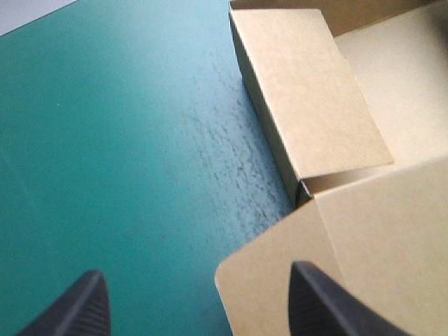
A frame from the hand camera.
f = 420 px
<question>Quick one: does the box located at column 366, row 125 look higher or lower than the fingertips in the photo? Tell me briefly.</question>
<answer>In the photo, the box located at column 366, row 125 appears higher than the fingertips.</answer>
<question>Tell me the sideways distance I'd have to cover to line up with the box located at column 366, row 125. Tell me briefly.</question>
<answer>From here, 15.4 cm to the right.</answer>
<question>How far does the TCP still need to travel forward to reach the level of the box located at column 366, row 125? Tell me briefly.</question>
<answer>About 26.9 cm.</answer>
